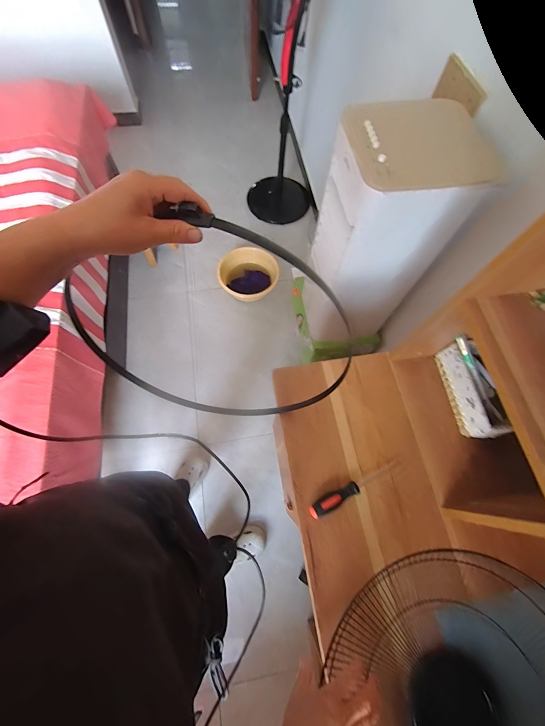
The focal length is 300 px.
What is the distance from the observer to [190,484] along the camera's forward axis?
116.2 cm

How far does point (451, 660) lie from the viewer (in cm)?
50.3

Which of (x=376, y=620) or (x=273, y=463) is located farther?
(x=273, y=463)

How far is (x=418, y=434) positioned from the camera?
659mm

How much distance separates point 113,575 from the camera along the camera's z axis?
28.4 centimetres

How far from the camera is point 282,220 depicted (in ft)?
5.831

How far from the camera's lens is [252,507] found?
48.35 inches

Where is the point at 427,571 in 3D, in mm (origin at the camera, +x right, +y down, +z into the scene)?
(261, 350, 497)

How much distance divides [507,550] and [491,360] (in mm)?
391

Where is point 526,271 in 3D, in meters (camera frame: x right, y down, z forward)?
(0.337, -0.121, 0.392)

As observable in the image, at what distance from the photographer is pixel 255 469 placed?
1.261 meters

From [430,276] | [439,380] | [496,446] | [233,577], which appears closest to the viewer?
[496,446]

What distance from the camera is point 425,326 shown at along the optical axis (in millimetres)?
523

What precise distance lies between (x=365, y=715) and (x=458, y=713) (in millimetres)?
207

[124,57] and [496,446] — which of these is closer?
[496,446]

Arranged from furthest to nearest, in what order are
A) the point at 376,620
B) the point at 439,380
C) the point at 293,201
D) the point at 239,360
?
1. the point at 293,201
2. the point at 239,360
3. the point at 439,380
4. the point at 376,620

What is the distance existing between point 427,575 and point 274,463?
792mm

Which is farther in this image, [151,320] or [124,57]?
[124,57]

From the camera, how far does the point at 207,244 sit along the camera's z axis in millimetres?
1565

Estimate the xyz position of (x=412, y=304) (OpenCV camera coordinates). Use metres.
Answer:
(0.433, -0.182, 0.919)

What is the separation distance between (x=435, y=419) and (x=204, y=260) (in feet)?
4.431

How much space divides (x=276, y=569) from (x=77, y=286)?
1274mm

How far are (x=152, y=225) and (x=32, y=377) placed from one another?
0.786 m
